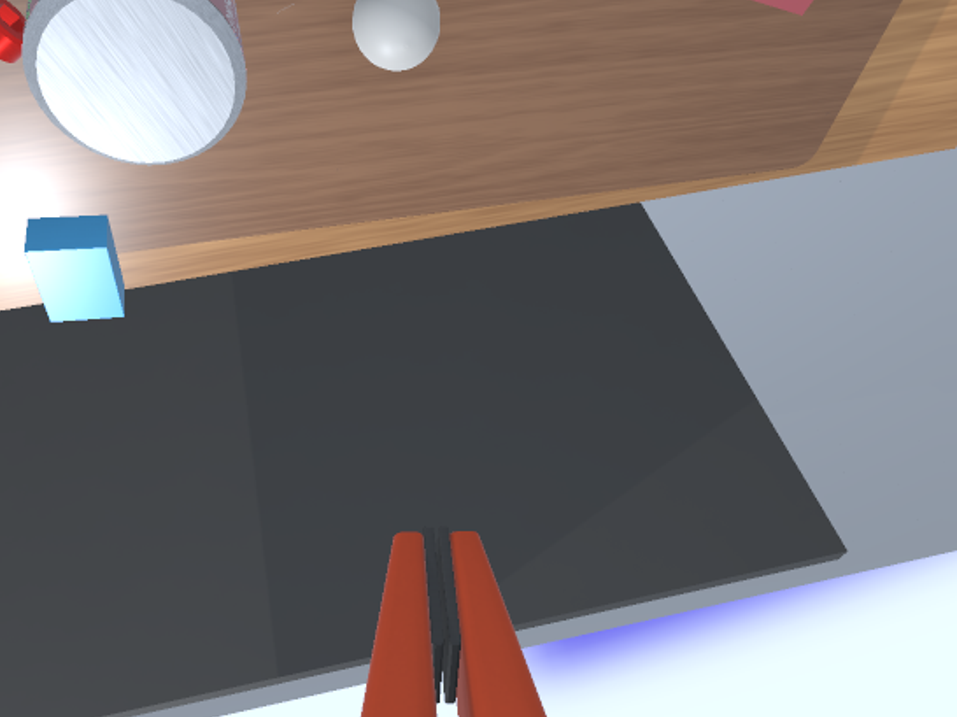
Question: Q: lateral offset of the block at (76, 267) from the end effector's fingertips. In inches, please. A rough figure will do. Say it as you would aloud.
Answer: left by seven inches

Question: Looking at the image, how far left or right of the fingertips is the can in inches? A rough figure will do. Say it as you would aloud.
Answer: left by three inches

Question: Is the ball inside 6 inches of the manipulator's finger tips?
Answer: no

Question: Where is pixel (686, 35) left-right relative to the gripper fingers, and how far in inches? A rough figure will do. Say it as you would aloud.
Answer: right by six inches

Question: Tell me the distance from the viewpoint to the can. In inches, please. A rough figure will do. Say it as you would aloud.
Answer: nine inches

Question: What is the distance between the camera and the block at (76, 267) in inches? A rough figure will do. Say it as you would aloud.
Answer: sixteen inches

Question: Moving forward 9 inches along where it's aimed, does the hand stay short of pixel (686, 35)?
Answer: yes

